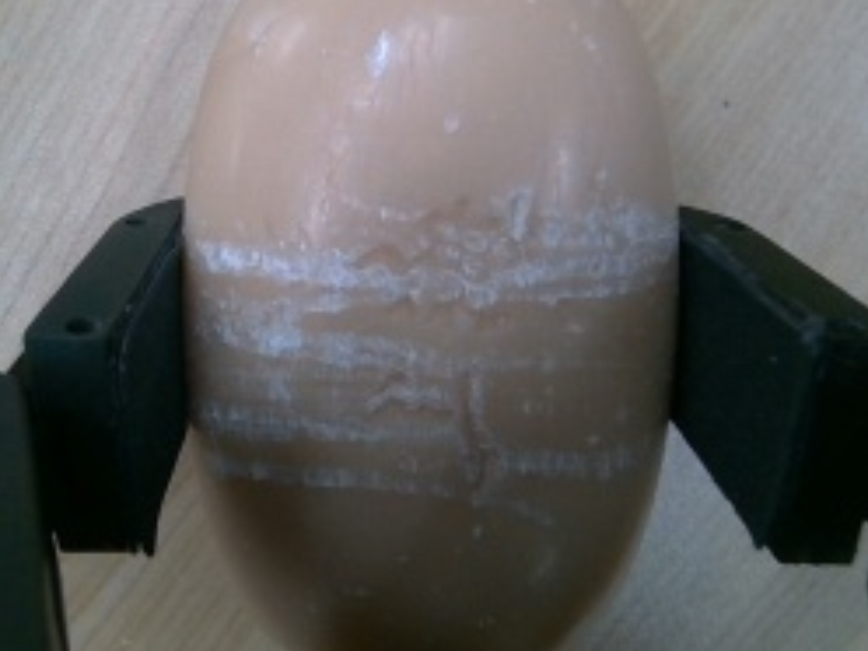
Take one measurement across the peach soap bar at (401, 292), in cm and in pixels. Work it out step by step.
Real span: about 5.0 cm
Edge pixels: (187, 292), (673, 292)
Span in the image = 673 - 187 = 486 px
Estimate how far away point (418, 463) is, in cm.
7.3
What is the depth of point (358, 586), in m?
0.08
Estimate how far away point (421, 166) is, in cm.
6.9
